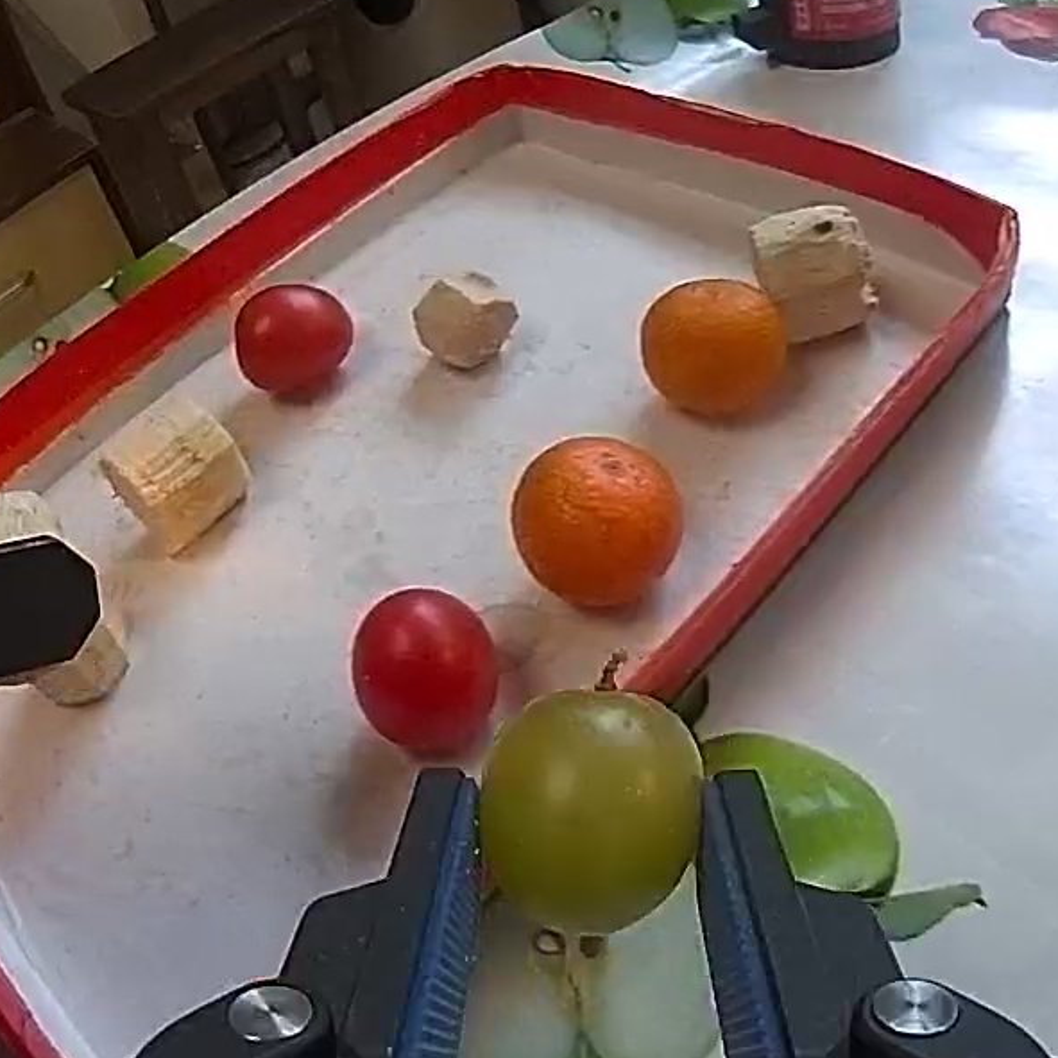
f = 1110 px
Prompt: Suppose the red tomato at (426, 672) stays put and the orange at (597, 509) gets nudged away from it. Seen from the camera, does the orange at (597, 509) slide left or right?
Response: right

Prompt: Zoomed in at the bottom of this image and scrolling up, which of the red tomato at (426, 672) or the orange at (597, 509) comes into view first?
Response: the red tomato

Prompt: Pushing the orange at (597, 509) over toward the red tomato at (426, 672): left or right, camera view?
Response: left

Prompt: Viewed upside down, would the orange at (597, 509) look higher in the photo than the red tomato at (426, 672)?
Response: no

